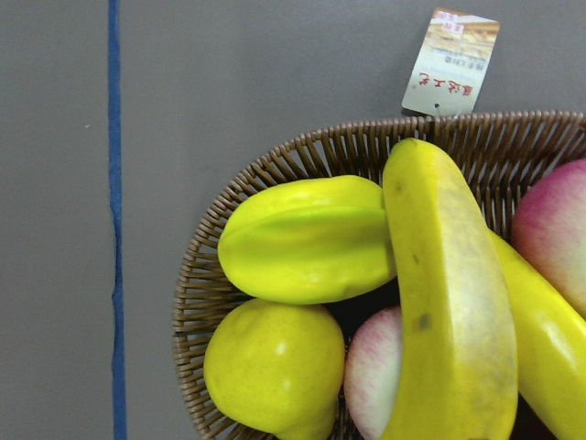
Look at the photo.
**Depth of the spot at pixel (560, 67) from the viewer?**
265 millimeters

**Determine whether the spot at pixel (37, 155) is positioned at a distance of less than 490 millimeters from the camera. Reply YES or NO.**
YES

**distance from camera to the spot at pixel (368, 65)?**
283 millimeters

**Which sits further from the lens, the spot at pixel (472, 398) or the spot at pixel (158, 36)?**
the spot at pixel (158, 36)

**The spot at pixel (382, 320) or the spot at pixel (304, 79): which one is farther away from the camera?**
the spot at pixel (304, 79)

